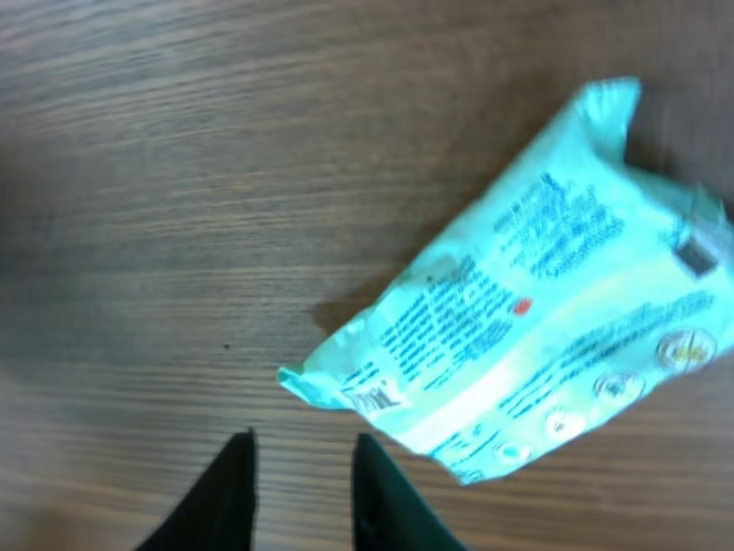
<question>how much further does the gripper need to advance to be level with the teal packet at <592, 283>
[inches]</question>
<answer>1.4 inches.</answer>
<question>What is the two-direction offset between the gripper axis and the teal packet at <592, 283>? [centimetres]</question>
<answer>Right by 6.9 centimetres / up by 2.0 centimetres.</answer>
